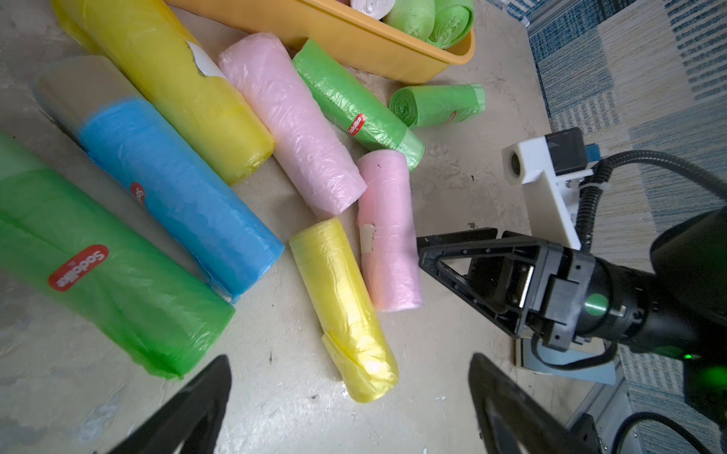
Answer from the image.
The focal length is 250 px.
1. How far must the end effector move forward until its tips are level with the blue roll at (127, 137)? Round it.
The blue roll at (127, 137): 8 centimetres.
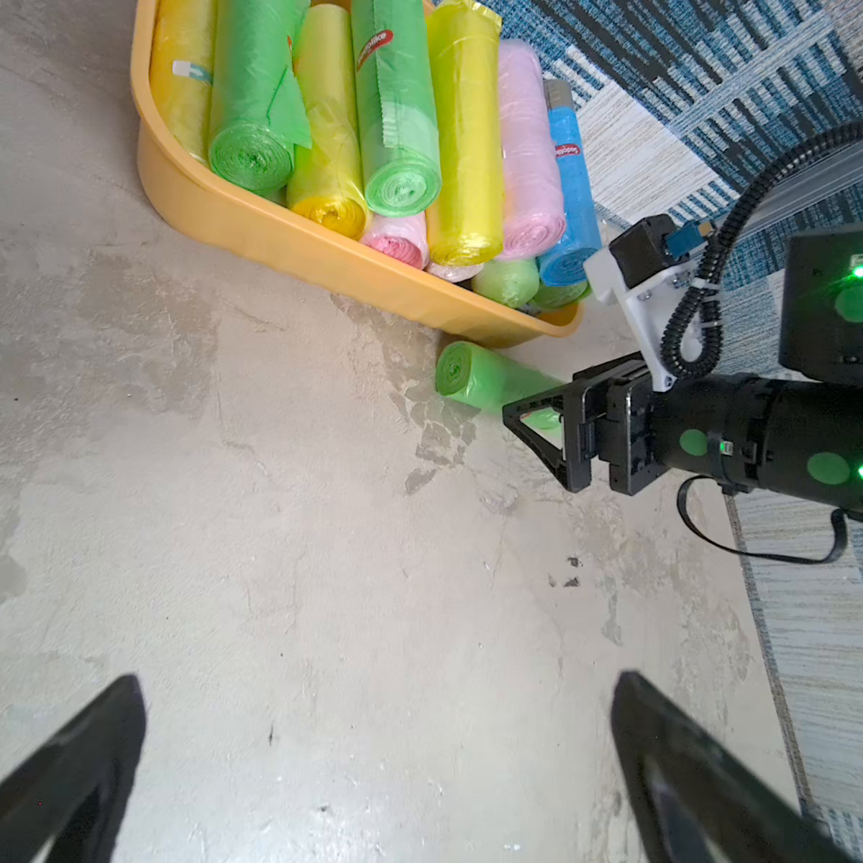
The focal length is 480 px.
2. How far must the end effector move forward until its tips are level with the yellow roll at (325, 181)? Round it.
The yellow roll at (325, 181): 21 centimetres.
